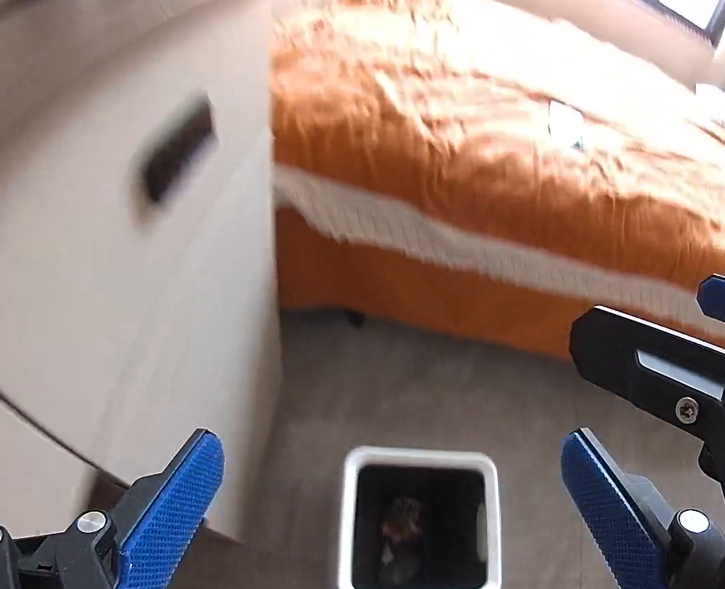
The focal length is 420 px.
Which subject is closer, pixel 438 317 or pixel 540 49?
pixel 438 317

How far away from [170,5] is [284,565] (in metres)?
0.806

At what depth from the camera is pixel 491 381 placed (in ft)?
3.104

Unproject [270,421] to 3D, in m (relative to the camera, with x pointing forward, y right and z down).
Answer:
(0.718, -0.168, 0.226)

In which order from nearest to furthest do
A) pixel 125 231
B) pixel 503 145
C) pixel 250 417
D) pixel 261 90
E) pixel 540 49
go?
pixel 125 231 < pixel 261 90 < pixel 250 417 < pixel 503 145 < pixel 540 49

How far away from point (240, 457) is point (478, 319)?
1.713 ft

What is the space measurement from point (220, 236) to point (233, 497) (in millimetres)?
374

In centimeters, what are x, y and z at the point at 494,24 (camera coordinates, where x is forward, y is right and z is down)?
(121.1, 44.8, -97.0)

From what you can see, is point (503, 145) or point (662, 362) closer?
point (662, 362)

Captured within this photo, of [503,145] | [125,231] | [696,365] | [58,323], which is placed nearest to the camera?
[696,365]

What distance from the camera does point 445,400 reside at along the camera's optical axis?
0.905 meters

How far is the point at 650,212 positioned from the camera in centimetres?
60.0

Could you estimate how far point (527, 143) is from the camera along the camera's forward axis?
64.8cm

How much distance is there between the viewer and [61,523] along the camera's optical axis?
0.140 m

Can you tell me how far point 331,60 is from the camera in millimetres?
723

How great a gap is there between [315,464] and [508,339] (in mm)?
475

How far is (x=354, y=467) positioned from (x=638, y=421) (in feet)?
2.830

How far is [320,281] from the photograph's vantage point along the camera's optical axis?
0.793 meters

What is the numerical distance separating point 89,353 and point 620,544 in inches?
8.36

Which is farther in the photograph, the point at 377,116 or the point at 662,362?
the point at 377,116

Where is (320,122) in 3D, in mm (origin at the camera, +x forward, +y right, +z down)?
(587, -65, -257)

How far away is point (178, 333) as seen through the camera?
27.2 cm

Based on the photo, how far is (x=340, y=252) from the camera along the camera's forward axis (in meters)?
0.724
